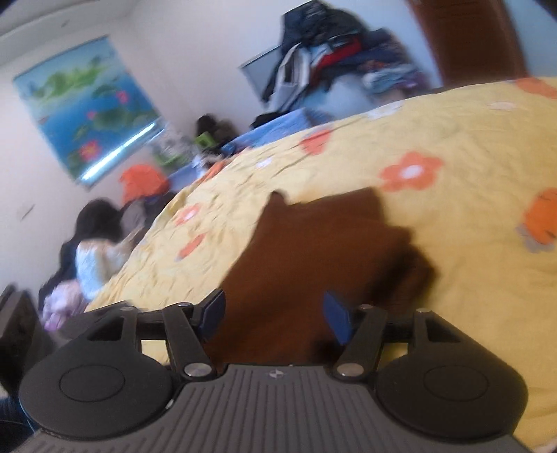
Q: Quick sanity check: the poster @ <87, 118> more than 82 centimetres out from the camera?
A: Yes
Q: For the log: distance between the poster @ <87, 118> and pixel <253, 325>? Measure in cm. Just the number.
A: 259.4
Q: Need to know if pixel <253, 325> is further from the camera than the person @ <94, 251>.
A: No
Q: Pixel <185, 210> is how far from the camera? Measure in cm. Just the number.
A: 72.0
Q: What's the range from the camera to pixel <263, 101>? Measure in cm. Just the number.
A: 227.9
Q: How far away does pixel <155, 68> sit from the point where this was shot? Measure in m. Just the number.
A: 2.351
